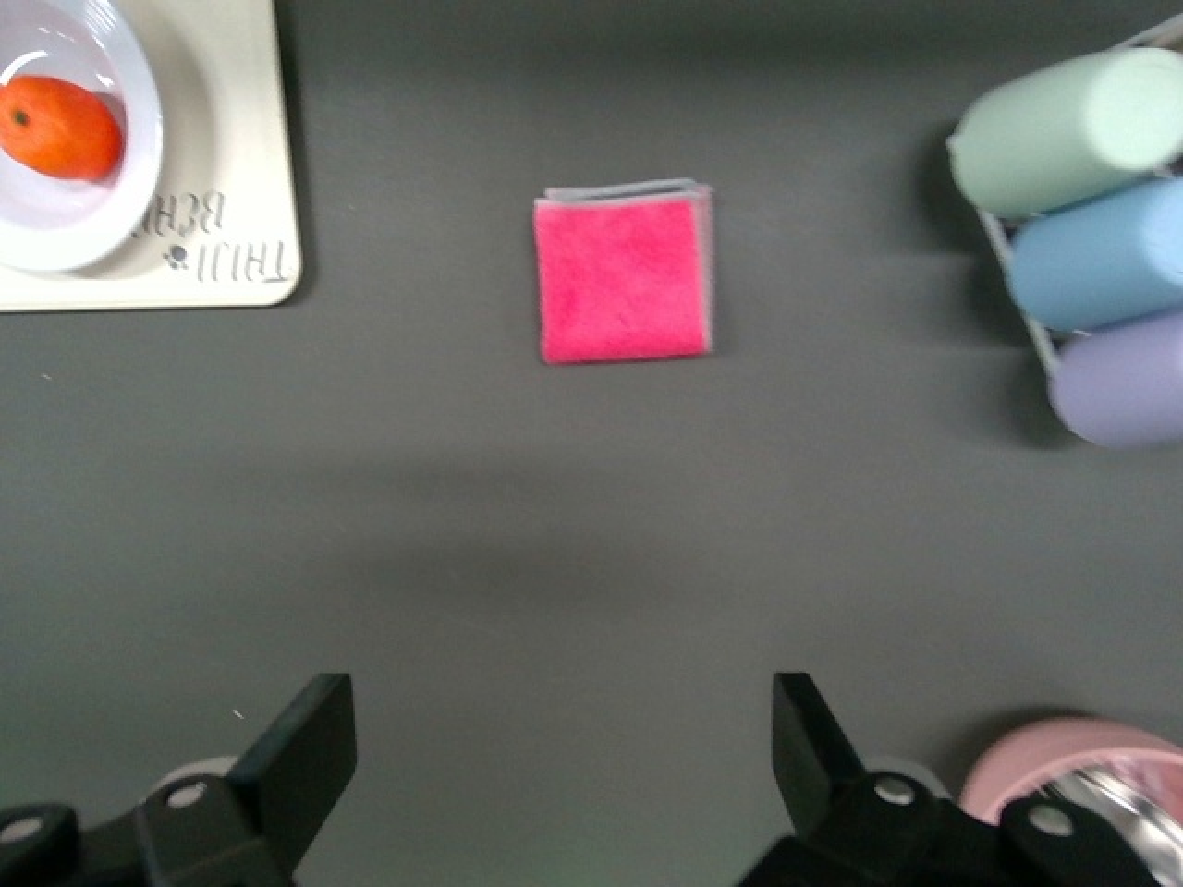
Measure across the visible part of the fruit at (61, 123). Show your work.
True span: about 6.4 cm
Endpoints: (58, 176), (64, 82)
Apparent span = sqrt((64 - 58)^2 + (176 - 82)^2) = 94 px
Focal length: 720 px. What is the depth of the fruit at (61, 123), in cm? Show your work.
Depth = focal length * true span / apparent span = 720 * 6.4 / 94 = 49.0 cm
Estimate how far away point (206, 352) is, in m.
0.576
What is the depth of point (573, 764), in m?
0.614
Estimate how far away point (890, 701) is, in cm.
56.4
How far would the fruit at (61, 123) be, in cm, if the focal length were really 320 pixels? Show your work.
Depth = focal length * true span / apparent span = 320 * 6.4 / 94 = 21.8 cm
